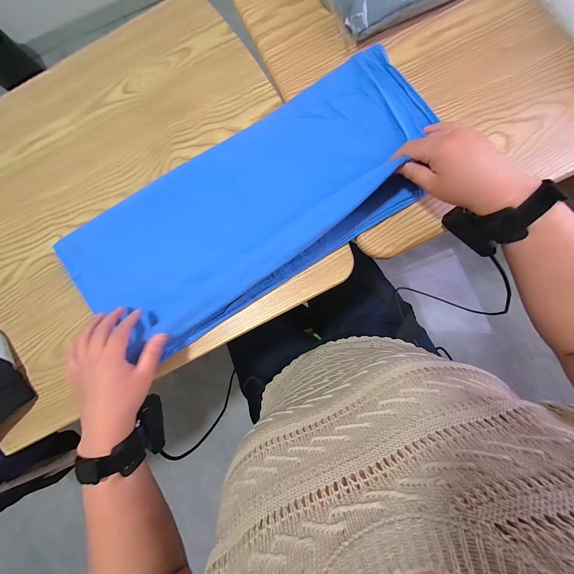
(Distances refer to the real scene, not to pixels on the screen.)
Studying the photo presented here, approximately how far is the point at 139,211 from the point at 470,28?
56.3 cm

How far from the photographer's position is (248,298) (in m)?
0.346

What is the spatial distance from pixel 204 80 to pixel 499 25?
1.499 ft

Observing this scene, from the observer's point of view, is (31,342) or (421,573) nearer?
(421,573)

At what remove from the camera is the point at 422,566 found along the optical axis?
118 mm

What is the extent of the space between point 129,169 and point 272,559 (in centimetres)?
51.3

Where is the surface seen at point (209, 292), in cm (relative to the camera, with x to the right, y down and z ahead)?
(-11.1, 0.8, 34.7)

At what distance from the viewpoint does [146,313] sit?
35.3 cm

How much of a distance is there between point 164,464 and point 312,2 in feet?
5.023

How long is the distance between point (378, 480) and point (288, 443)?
7.6cm

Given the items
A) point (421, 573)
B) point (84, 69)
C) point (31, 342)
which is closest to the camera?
point (421, 573)

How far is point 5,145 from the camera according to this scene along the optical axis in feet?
1.464

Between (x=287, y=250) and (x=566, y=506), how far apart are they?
293 millimetres

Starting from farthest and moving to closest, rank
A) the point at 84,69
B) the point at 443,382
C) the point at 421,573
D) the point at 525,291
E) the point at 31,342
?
1. the point at 84,69
2. the point at 31,342
3. the point at 525,291
4. the point at 443,382
5. the point at 421,573

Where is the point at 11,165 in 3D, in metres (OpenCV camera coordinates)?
(-0.490, -0.216, 0.428)

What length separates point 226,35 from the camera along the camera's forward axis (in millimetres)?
417

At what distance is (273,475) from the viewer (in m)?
0.189

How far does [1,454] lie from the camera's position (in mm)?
366

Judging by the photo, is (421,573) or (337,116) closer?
(421,573)

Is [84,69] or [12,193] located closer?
[12,193]

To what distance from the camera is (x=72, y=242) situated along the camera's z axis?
0.349 meters

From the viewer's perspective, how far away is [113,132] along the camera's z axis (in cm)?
41.0

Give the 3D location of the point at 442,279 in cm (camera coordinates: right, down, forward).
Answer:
(66.4, -3.1, 103.2)
